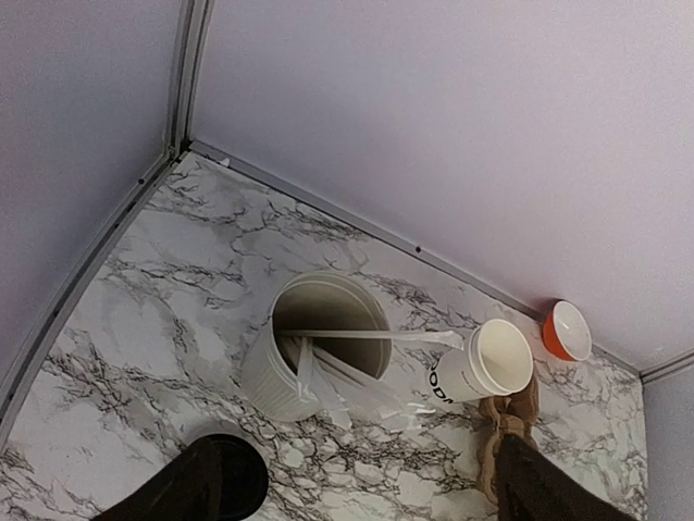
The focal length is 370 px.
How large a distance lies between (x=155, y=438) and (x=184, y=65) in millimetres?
464

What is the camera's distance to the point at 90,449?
0.892 feet

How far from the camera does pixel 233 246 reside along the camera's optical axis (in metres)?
0.46

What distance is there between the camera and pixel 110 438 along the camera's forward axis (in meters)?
0.29

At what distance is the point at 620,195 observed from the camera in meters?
0.42

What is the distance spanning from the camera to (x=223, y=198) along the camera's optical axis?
1.608 feet

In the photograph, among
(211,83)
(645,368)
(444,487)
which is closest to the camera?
(444,487)

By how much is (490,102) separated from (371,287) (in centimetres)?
29.2

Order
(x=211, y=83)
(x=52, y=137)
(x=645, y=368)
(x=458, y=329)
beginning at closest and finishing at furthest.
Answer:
(x=52, y=137) < (x=211, y=83) < (x=458, y=329) < (x=645, y=368)

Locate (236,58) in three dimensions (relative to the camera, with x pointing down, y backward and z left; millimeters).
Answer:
(-268, -423, 147)

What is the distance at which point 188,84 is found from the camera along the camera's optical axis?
0.45m

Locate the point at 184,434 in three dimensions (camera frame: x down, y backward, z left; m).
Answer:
(0.177, -0.322, 0.167)

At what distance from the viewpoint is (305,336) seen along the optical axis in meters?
0.35

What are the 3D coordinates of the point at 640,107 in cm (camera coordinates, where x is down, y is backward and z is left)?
(-18.9, -32.0, -35.4)

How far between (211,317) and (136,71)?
31.0 centimetres

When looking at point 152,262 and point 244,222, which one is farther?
point 244,222

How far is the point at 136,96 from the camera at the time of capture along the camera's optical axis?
1.246 feet

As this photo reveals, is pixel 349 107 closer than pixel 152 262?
No

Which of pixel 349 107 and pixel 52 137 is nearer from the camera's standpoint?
pixel 52 137

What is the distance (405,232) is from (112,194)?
45.1cm

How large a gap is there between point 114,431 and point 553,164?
1.983 ft

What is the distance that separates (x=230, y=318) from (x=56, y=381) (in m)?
0.22

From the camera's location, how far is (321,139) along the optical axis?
0.50 metres
